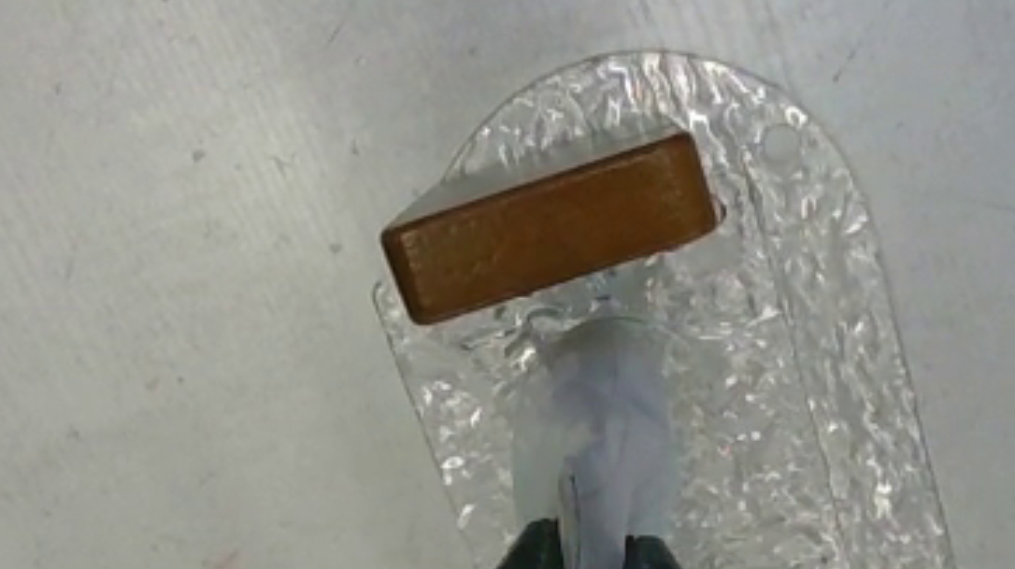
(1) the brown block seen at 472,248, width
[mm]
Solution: 19 millimeters.
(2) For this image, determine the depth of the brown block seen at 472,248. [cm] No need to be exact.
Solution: 20 centimeters.
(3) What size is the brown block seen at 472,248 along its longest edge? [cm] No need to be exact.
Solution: 6 centimeters.
